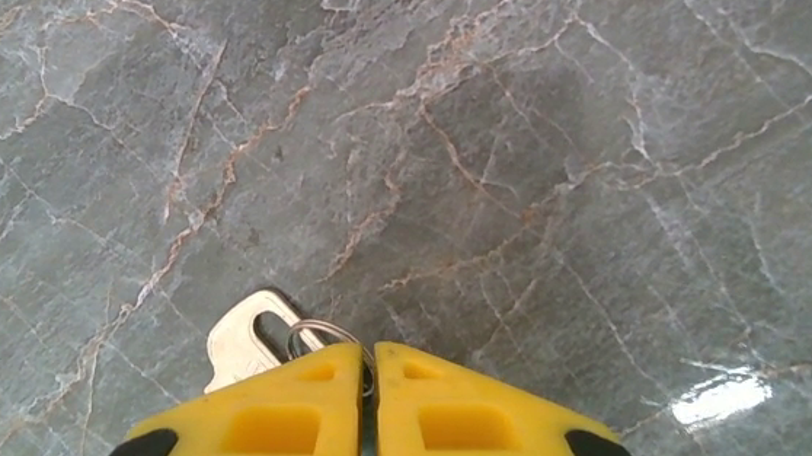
- How far left or right of the fingertips is the small silver key?
- Estimate: 1.0 in left.
- How much more forward travel do the fingers need to be level with the small silver key?
- Roughly 0.4 in ahead of the tips.
